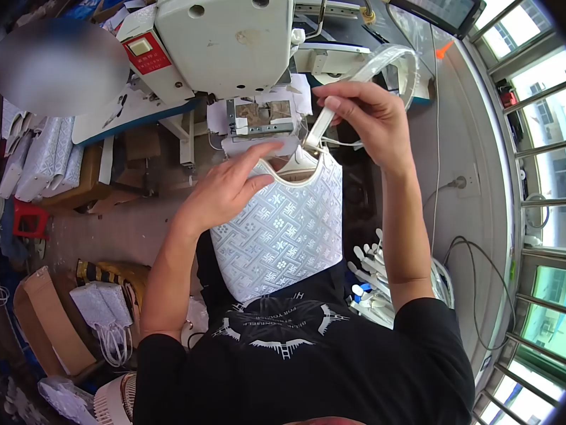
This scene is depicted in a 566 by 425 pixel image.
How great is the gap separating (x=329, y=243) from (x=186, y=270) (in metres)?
0.301

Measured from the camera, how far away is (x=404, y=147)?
0.729 feet

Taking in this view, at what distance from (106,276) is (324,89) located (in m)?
1.274

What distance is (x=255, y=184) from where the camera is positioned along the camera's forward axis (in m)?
0.305

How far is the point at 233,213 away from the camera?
0.970 ft

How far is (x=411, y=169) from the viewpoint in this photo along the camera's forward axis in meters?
0.240

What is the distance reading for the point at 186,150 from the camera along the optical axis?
100.4 centimetres

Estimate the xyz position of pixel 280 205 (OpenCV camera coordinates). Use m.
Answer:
(-0.005, -0.011, 0.360)

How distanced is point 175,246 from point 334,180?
0.323 m

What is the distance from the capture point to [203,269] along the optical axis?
560mm

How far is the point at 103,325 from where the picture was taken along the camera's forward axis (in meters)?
0.784

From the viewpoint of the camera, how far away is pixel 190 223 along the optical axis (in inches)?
10.58

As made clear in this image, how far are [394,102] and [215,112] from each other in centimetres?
28.0

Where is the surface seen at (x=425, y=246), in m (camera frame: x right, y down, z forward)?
(0.233, 0.053, 0.300)

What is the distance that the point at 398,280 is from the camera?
33.0cm

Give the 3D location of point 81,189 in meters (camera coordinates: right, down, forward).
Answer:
(-0.719, -0.090, 0.534)

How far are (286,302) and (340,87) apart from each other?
0.342 m
